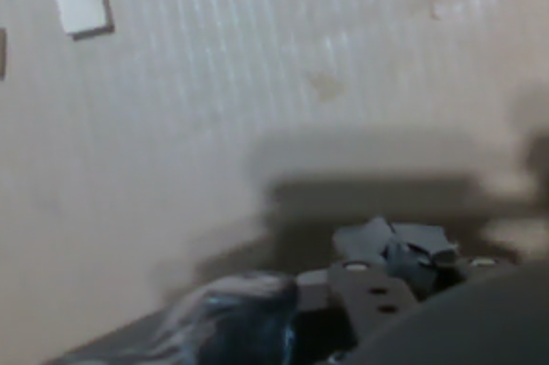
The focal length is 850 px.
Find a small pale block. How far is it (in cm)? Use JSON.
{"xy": [85, 14], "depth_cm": 35.3}
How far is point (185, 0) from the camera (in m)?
0.357
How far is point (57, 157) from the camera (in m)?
0.355
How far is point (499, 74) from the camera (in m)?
0.364
